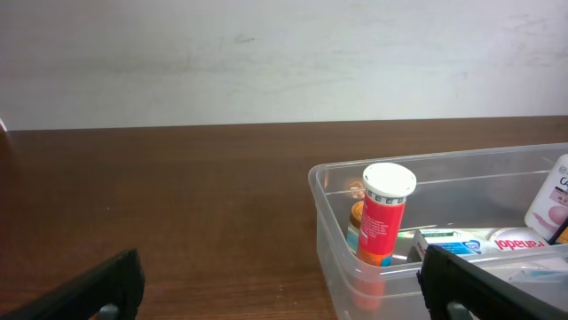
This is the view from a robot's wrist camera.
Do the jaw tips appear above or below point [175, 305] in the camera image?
Above
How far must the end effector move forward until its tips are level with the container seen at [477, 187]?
20.8 centimeters
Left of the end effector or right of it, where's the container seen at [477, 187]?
Right
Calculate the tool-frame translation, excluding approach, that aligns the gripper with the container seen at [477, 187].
21.9 centimeters right, 9.7 centimeters down
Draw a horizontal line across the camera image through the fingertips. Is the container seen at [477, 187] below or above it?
Above
